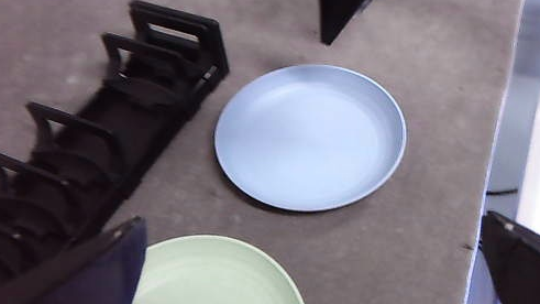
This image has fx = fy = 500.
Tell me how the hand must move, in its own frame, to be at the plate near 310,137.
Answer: 6 millimetres left, 128 millimetres down, 396 millimetres forward.
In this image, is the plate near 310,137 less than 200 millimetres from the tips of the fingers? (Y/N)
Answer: N.
